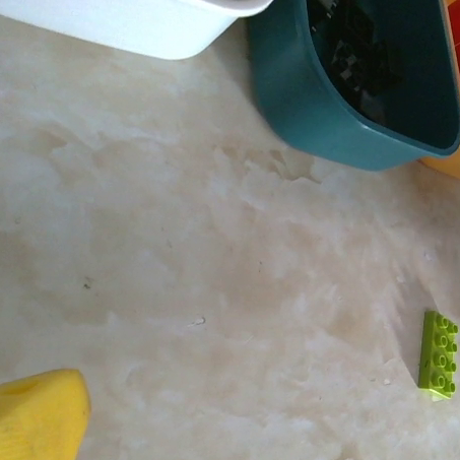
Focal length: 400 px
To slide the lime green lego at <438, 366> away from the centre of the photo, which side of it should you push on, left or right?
Left.

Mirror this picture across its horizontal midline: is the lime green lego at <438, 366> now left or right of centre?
Right.

